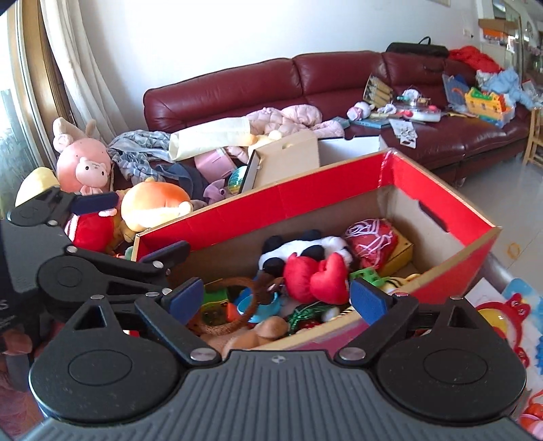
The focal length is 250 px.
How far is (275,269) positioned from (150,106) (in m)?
1.265

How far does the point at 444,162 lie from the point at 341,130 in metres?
0.607

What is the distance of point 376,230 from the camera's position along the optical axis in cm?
43.0

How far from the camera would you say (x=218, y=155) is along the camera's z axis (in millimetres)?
921

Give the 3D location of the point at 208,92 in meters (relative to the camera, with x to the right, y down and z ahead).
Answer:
(-0.380, -0.693, 1.209)

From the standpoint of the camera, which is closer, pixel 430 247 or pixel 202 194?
pixel 430 247

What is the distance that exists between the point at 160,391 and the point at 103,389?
0.046 feet

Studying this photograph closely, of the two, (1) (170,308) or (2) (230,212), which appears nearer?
(1) (170,308)

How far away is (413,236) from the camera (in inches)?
18.04

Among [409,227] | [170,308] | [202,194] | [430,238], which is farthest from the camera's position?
[202,194]

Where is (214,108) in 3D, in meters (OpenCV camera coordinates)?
(-0.350, -0.606, 1.246)

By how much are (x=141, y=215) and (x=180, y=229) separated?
0.264 m

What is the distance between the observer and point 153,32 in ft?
3.509

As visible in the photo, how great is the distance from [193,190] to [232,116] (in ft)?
2.038

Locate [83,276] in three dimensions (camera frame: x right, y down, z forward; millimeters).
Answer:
(-114, 32, 113)

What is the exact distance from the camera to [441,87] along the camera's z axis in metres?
1.545

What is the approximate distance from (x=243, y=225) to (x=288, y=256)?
96 millimetres

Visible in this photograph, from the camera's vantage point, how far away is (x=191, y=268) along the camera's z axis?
44.8 centimetres

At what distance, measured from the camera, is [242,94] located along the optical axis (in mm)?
1261

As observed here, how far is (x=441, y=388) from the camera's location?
0.126 feet

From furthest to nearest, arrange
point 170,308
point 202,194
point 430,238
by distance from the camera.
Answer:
point 202,194 > point 430,238 > point 170,308

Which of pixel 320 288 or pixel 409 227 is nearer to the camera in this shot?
pixel 320 288

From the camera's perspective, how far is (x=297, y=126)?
117.4cm
